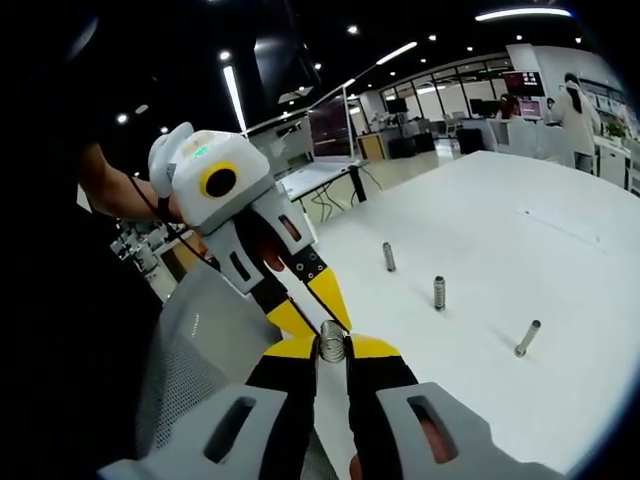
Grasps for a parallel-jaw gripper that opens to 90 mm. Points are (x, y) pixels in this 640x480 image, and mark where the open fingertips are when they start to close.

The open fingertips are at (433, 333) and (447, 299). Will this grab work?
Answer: No

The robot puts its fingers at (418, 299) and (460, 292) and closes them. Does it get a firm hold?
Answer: Yes

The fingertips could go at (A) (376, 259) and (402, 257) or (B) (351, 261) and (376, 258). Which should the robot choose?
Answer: A

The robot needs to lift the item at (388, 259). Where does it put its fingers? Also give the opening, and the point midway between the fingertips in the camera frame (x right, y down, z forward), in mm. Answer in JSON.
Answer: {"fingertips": [[381, 252], [397, 265]], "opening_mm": 53, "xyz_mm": [107, 25, 359]}

